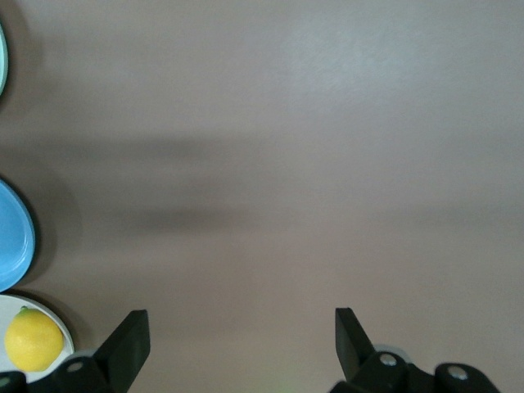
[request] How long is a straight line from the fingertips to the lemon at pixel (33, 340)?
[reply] 43.2 cm.
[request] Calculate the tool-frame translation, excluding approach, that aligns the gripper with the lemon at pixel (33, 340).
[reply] Left: 30.5 cm; down: 16.8 cm.
